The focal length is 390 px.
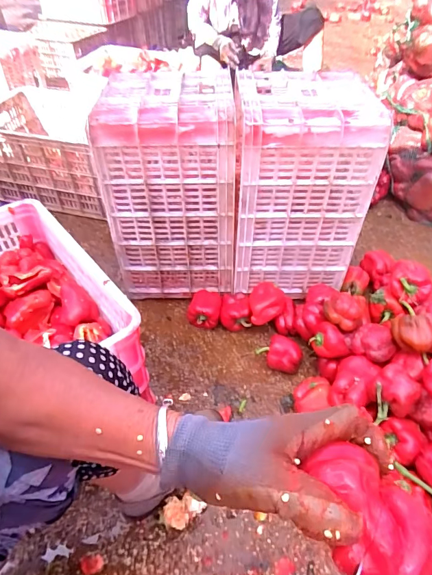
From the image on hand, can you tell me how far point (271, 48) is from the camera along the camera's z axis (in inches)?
75.45

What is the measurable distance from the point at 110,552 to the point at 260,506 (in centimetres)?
58.5

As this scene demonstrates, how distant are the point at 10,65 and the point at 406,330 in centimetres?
228.2

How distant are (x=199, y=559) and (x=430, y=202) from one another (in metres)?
1.257

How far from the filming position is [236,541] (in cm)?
68.3

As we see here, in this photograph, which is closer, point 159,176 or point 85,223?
point 159,176

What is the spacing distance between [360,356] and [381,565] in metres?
0.613

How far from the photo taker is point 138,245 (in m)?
0.948

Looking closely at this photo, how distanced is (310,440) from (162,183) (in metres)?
0.684

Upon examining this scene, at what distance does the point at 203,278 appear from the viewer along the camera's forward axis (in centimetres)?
103.3

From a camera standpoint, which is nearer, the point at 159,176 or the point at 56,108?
the point at 159,176

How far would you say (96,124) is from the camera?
30.04 inches

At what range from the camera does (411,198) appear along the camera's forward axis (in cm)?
135.5

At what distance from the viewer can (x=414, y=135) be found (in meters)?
1.356

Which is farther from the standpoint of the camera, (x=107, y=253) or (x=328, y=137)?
(x=107, y=253)

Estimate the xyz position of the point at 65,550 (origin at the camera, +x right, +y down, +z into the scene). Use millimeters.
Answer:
(-261, 457, 668)

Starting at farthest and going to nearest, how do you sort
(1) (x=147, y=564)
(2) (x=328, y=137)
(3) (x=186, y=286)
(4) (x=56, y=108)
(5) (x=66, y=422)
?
(4) (x=56, y=108) > (3) (x=186, y=286) > (2) (x=328, y=137) > (1) (x=147, y=564) > (5) (x=66, y=422)

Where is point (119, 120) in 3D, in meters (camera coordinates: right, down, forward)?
(-0.191, -0.330, 0.762)

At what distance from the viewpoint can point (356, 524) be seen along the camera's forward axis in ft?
0.725

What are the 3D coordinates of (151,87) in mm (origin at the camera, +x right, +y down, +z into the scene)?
(-156, -481, 925)

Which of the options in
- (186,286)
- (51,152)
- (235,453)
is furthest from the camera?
(51,152)

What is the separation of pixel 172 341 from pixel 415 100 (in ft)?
4.015

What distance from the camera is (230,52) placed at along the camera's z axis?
166.3 cm
